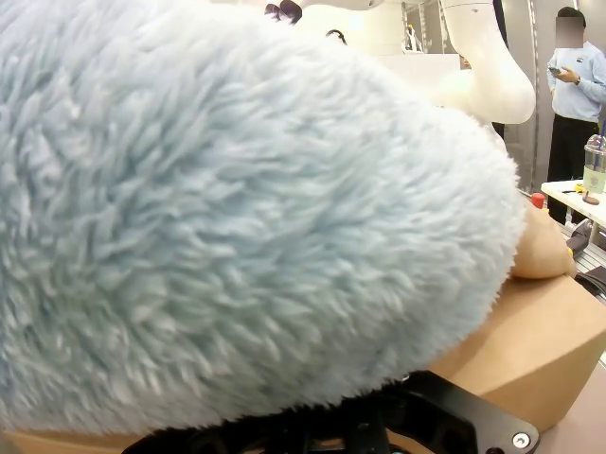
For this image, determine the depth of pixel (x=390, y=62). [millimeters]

2121

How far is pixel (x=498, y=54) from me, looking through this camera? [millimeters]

489

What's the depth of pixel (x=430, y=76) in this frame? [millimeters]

2006

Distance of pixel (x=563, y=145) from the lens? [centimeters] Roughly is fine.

192

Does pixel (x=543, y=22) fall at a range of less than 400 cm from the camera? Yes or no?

yes

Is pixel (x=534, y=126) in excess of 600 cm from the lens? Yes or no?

no

